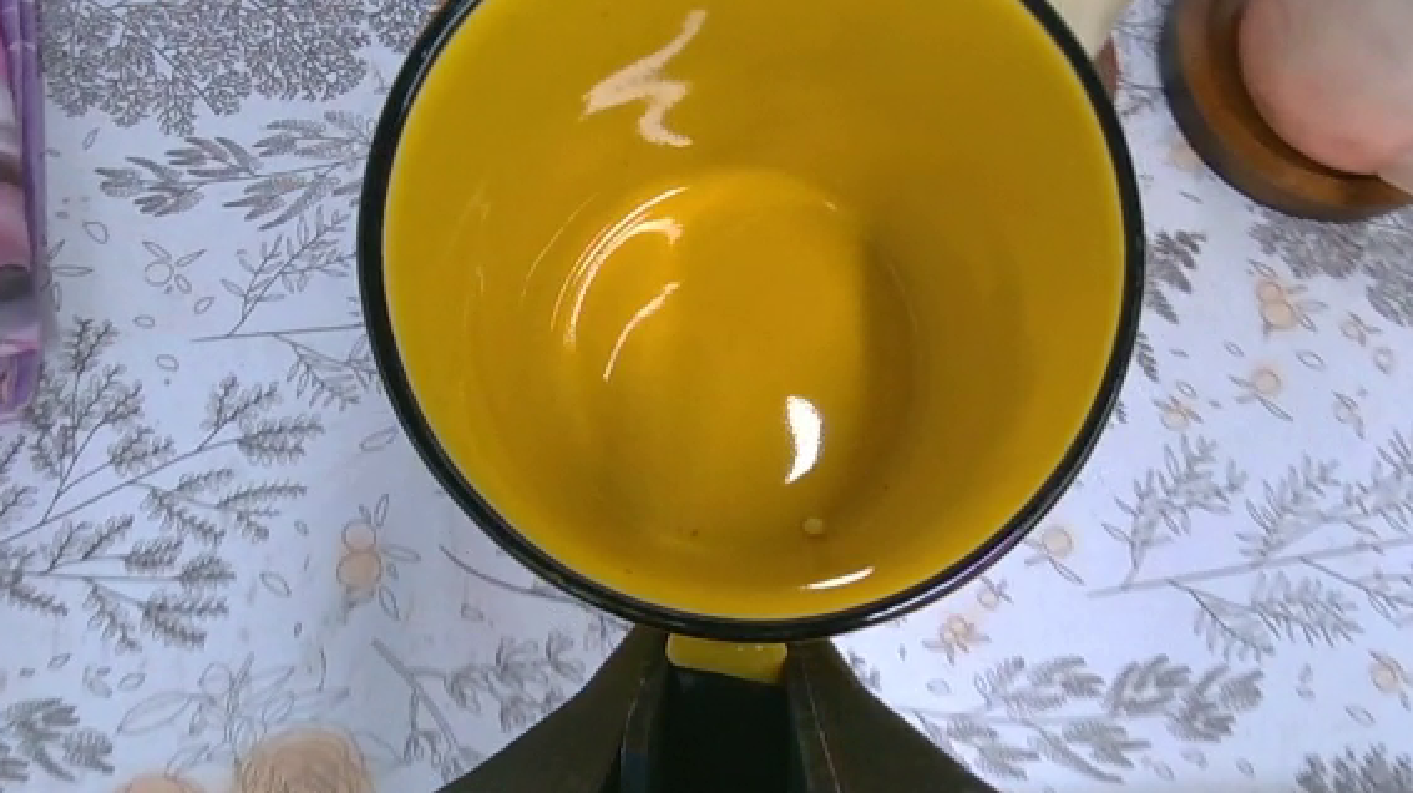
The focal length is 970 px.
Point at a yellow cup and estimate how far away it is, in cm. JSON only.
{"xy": [753, 238], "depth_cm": 15.1}
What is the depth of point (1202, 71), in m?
0.31
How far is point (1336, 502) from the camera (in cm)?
29.9
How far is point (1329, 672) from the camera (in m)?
0.29
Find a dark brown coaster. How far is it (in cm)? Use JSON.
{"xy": [1257, 163], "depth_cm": 30.7}
